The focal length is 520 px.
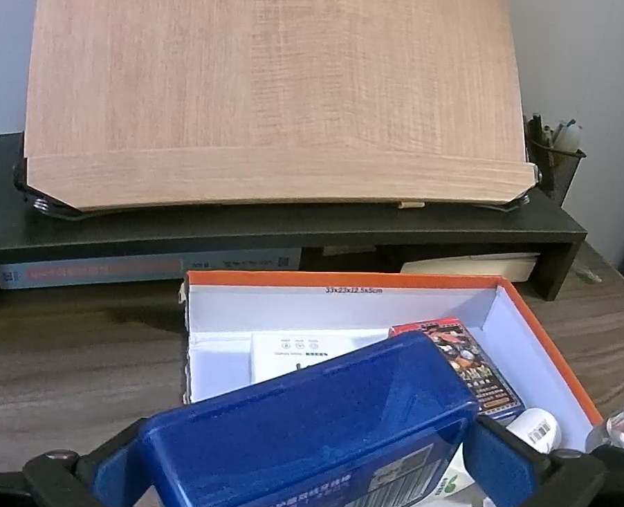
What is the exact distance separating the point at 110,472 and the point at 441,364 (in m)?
0.09

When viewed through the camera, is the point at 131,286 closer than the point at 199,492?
No

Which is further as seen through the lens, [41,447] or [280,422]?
[41,447]

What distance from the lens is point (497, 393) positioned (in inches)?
11.87

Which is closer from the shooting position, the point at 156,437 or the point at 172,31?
the point at 156,437

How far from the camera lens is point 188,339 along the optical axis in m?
0.33

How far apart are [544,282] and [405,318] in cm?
16.8

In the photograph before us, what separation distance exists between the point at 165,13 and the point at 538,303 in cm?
38.6

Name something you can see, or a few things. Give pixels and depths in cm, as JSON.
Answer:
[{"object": "open orange-edged box", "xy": [520, 342], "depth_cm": 33.6}, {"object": "wooden board", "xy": [271, 42], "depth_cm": 34.2}, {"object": "black desk riser", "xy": [247, 243], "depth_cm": 31.2}, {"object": "blue plastic case", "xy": [309, 443], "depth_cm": 11.1}]

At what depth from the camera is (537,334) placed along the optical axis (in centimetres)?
32.1

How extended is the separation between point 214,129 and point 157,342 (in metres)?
0.14

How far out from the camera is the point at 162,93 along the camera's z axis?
31.9 centimetres

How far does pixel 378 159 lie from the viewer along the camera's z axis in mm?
359

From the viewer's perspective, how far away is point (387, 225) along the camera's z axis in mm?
344

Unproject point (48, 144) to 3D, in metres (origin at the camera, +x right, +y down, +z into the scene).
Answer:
(-0.167, -0.073, 0.295)

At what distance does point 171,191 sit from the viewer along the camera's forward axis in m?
0.31

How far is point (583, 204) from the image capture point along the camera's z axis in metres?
0.71

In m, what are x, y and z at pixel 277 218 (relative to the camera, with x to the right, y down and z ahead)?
(-0.022, -0.022, 0.327)
